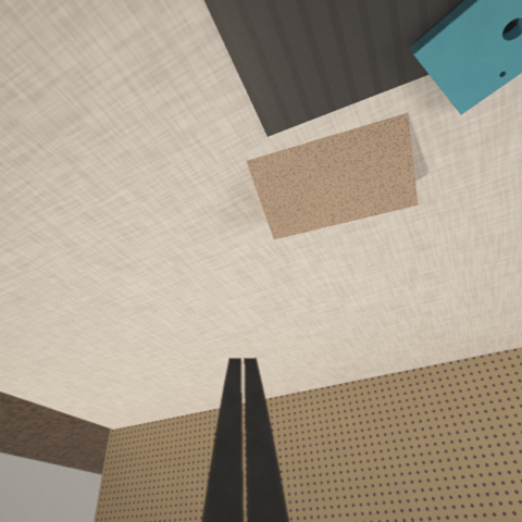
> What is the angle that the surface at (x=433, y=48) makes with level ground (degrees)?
1 degree.
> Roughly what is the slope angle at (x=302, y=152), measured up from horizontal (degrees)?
18 degrees.
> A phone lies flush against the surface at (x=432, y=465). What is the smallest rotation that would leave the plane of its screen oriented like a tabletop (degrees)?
90 degrees.
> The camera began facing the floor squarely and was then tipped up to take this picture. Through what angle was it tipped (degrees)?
52 degrees.
